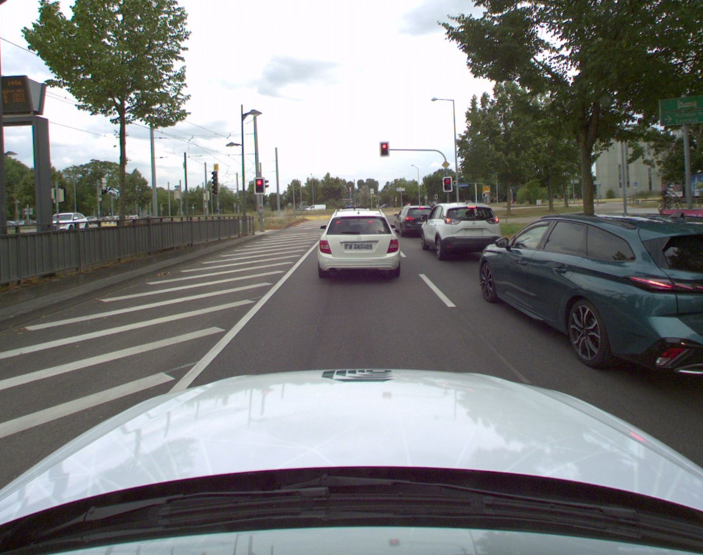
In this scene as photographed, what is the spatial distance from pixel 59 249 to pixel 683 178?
63.5 meters

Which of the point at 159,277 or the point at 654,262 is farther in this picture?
the point at 159,277

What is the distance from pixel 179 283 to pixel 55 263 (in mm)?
2145

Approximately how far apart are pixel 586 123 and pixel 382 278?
646 cm

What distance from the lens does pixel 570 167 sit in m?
39.0

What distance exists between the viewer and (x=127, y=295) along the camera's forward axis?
7.81 m

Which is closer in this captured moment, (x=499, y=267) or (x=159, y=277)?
(x=499, y=267)

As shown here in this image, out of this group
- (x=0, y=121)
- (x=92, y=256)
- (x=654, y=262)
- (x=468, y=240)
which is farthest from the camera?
(x=468, y=240)

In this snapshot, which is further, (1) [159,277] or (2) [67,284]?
(1) [159,277]

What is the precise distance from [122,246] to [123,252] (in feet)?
0.54

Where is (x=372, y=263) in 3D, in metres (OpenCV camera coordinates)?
(0.40, -0.30, 8.40)

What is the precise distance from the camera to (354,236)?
27.5ft

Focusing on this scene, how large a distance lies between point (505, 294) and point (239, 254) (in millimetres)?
9907

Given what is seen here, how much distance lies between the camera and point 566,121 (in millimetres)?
10826

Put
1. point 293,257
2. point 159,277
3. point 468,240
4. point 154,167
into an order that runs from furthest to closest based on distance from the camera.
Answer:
point 154,167 → point 293,257 → point 468,240 → point 159,277

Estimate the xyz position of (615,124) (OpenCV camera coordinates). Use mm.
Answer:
(7113, -4071, 10977)

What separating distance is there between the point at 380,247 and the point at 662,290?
5416 millimetres

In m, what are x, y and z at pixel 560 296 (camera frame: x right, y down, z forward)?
(2.21, 0.18, 4.60)

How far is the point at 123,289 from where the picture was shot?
836cm

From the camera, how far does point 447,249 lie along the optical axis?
1150 cm

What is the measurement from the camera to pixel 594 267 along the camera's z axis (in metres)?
4.05

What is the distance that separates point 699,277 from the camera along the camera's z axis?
11.0ft

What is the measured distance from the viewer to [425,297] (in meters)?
7.30
